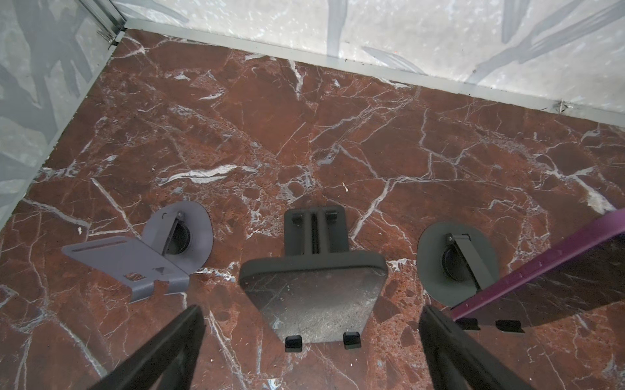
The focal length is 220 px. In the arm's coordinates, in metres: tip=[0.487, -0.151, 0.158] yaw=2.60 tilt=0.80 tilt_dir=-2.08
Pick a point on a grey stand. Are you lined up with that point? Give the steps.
Grey stand: pixel (172, 249)
Where the gripper would land if it went straight down: (311, 309)
Gap right in the picture ≈ -0.160 m
Gap up in the picture ≈ 0.044 m
Picture right, in the arm's axes = (cos(yaw), sin(yaw)) = (cos(2.60), sin(2.60)) = (-0.857, 0.516)
Picture up, in the arm's axes = (-sin(yaw), cos(yaw)) = (-0.516, -0.857)
Move = gap right × picture right + gap up × picture up = -0.160 × (-0.857, 0.516) + 0.044 × (-0.516, -0.857) = (0.114, -0.120) m
New position = tip + move = (0.487, -0.151) + (0.114, -0.120) = (0.601, -0.271) m
Distance to move = √(0.114² + (-0.120)²) = 0.166 m
Lined up (within 0.02 m)? 0.166 ≥ 0.02, so no
